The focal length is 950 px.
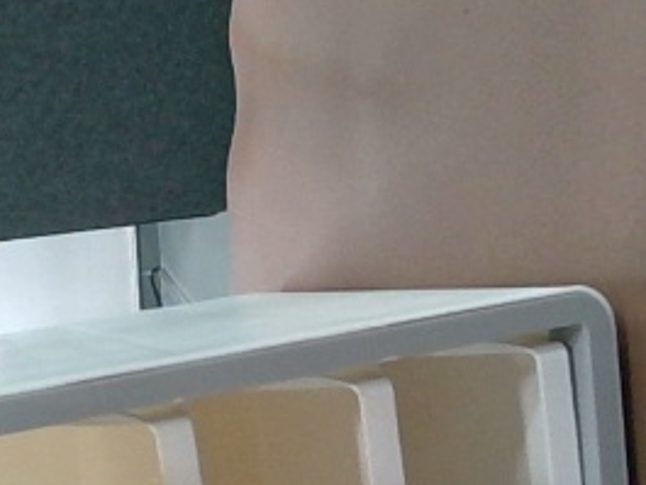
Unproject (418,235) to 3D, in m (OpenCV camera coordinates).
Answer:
(0.044, -0.002, 0.464)

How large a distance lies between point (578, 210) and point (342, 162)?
0.207 metres

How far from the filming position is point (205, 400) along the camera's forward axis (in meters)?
0.292

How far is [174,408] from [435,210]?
20.1 centimetres

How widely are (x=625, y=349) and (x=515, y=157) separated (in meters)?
0.091

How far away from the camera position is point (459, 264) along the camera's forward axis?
43.0 centimetres

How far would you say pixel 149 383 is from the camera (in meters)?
0.268

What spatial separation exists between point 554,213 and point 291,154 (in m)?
0.272

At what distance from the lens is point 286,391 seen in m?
0.308

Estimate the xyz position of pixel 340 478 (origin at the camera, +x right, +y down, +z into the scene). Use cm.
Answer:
(0.6, 8.1, 32.0)

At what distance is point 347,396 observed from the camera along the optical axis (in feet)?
1.000

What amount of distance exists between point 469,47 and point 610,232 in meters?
0.112

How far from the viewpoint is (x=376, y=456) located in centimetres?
30.2

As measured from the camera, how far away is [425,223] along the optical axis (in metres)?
0.458

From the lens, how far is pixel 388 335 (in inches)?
11.72

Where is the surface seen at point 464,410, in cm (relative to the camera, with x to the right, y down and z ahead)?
(4.9, 5.9, 33.0)

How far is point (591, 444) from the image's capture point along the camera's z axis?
32.5cm
